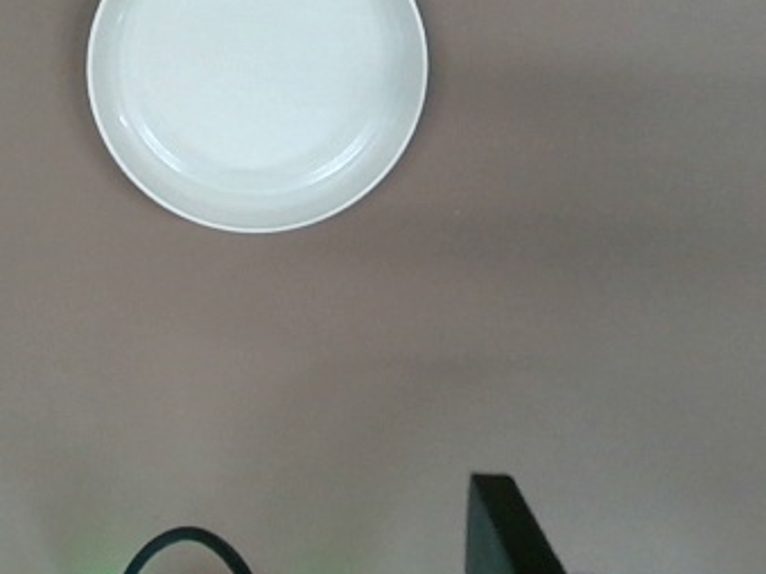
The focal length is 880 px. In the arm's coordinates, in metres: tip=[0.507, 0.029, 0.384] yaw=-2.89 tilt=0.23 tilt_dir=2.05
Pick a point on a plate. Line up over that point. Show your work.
Plate: at (258, 41)
Where the gripper would land: (217, 61)
Gap right in the image ≈ 0.025 m
Gap up in the image ≈ 0.011 m
Image right, in the arm's axes = (cos(yaw), sin(yaw)) = (cos(-2.89), sin(-2.89)) = (-0.969, -0.249)
Image up, in the arm's axes = (-sin(yaw), cos(yaw)) = (0.249, -0.969)
Move = gap right × image right + gap up × image up = 0.025 × (-0.969, -0.249) + 0.011 × (0.249, -0.969) = (-0.021, -0.017) m
New position = tip + move = (0.507, 0.029) + (-0.021, -0.017) = (0.486, 0.012) m
Length of the move = √((-0.021)² + (-0.017)²) = 0.027 m
Lined up before moving (within 0.02 m)? 0.027 ≥ 0.02, so no
